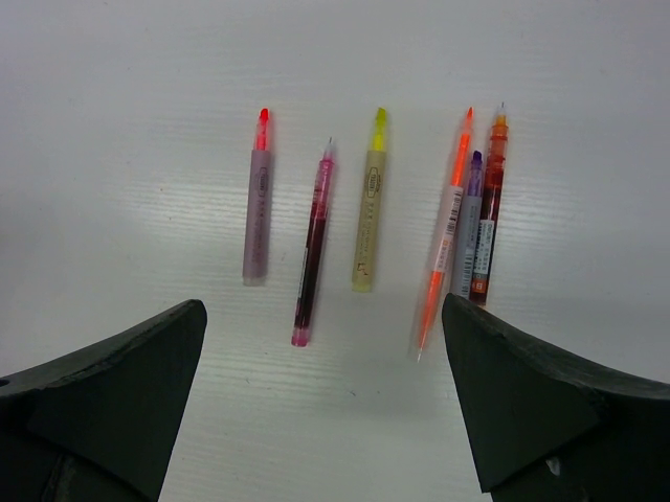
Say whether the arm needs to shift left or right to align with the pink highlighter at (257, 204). left
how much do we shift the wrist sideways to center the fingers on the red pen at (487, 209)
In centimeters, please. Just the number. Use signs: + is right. 8.8
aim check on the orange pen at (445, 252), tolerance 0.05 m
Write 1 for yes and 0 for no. 0
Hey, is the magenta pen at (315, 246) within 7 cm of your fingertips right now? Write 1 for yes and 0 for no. 0
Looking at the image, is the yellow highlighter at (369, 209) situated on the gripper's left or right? right
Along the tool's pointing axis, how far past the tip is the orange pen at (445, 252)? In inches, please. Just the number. 2.8
